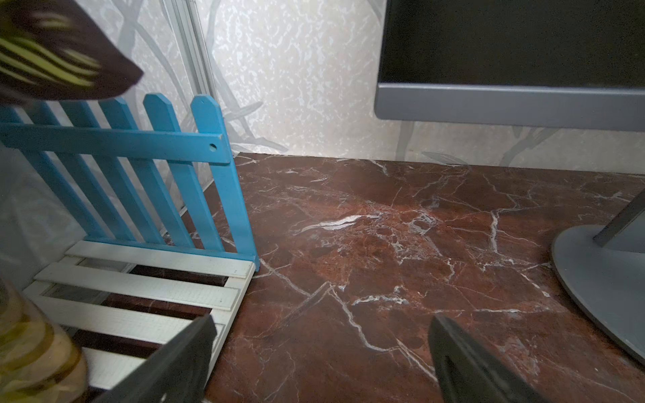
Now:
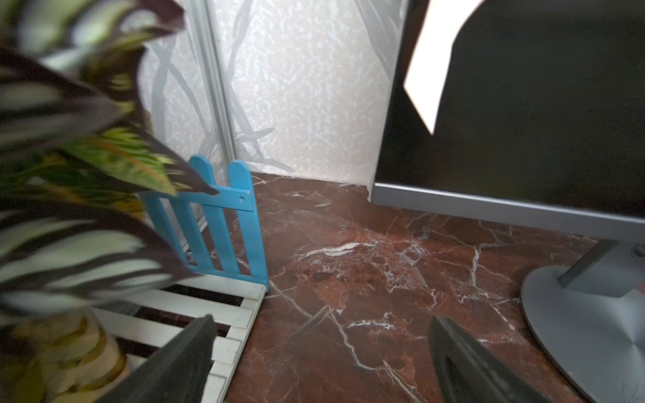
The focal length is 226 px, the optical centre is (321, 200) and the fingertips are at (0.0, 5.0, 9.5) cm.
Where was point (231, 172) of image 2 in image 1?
[198, 113]
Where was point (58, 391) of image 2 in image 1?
out of view
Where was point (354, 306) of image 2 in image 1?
[358, 281]
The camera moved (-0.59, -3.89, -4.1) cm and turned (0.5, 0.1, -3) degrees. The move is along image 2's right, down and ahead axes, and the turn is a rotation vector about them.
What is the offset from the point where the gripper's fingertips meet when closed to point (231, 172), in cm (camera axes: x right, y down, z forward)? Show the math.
Match in image 1: (198, 113)
Lens distortion: small
With the camera's turn undone = (198, 113) rotated by (-0.5, -0.1, 3) degrees = (203, 109)
Disparity in y = 109 - 172 = -63 px
Pixels from centre = 109 - 200 = -91 px
Depth = (focal length · move down - pixels from centre · move ahead) / disparity = (226 · (-3.89) - (-91) · (-4.1)) / (-63) = (-879.14 - 373.1) / (-63) = -1252.24 / (-63) = 19.9 cm
Right of the camera ≈ -7.8 cm
Down from the camera ≈ -2.3 cm
From the fingertips = (right, down, depth) - fingertips = (-7.8, -2.3, 19.9) - (0.0, 5.0, 9.5) = (-7.8, -7.3, 10.4) cm
Would closing now pinch that exact spot? no
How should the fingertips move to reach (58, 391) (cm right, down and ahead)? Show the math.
Match in image 1: out of view, so can't triangulate
Estimated depth ≈ 16.4 cm
Right of the camera ≈ -19.1 cm
Down from the camera ≈ 13.0 cm
From the fingertips = (right, down, depth) - fingertips = (-19.1, 13.0, 16.4) - (0.0, 5.0, 9.5) = (-19.1, 8.0, 6.9) cm
Would closing now pinch that exact spot? no
